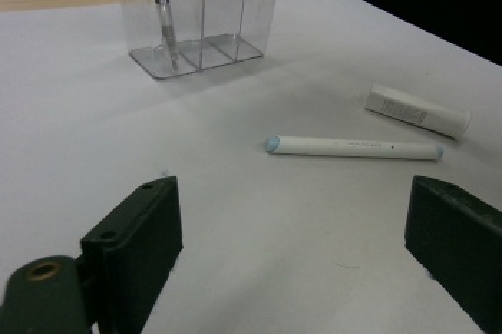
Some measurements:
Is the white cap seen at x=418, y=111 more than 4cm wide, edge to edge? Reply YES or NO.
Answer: NO.
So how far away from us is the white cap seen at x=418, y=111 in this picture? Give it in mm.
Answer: Depth: 279mm.
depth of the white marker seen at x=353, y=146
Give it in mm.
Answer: Around 235mm.
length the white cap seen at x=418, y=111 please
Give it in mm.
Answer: It's about 89mm long.
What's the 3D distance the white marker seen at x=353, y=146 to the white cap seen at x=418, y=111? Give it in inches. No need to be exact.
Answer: The distance is about 4in.
